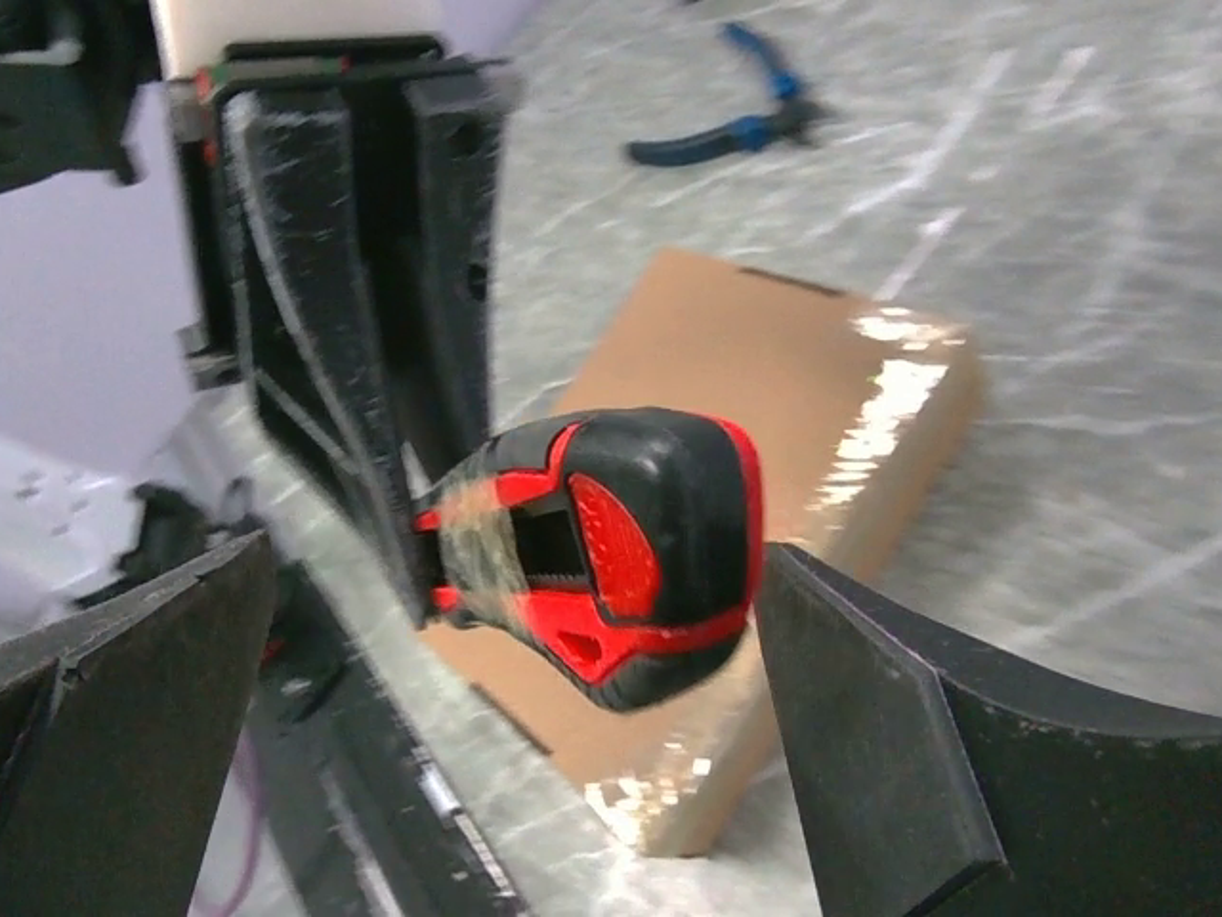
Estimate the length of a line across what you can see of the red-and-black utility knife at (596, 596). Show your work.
Physical size ~ 3.8 cm
Edges: (581, 414), (606, 707)
Size in pixels = sqrt((606 - 581)**2 + (707 - 414)**2) = 294 px
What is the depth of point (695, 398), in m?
0.416
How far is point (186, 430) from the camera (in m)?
0.818
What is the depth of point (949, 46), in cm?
50.1
